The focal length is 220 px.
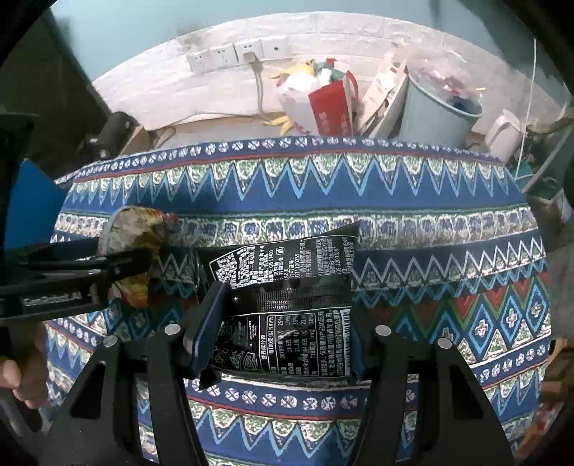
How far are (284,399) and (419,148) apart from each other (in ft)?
0.749

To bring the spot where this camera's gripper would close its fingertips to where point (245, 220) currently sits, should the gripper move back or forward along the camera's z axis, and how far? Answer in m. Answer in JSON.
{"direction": "forward", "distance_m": 0.045}

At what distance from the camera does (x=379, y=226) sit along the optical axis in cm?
15.3

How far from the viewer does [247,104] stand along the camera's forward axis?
2.327 feet

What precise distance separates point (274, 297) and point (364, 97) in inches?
26.81

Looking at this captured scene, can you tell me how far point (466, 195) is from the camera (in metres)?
0.140

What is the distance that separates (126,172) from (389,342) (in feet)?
0.916

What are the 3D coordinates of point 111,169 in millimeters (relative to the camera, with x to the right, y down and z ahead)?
(-209, -78, 212)

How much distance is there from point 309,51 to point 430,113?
38.4cm

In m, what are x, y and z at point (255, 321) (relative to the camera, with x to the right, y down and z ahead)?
(-0.010, 0.041, 0.095)

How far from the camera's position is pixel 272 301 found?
99 mm

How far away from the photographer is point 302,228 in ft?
0.538

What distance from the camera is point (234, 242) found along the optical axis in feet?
0.560

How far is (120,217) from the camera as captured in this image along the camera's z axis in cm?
14.2

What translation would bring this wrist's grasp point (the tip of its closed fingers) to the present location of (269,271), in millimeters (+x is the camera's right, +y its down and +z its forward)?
(-5, -17, -21)

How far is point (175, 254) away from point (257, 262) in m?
0.099

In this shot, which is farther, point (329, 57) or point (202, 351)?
point (329, 57)

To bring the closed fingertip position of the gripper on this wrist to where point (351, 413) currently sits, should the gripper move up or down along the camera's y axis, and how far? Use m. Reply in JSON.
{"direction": "down", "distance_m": 0.089}

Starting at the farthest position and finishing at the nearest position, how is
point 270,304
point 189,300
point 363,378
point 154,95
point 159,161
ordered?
point 154,95, point 159,161, point 189,300, point 270,304, point 363,378

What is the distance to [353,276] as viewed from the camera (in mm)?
148

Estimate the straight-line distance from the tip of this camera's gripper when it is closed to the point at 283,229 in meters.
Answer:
0.054

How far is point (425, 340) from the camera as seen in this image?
118 millimetres

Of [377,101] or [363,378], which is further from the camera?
[377,101]

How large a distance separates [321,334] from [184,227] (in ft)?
0.485

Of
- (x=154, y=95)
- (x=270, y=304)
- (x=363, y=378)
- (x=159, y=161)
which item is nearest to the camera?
(x=363, y=378)

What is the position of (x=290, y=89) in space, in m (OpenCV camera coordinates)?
(0.029, -0.330, 0.437)

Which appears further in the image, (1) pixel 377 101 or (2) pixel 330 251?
(1) pixel 377 101
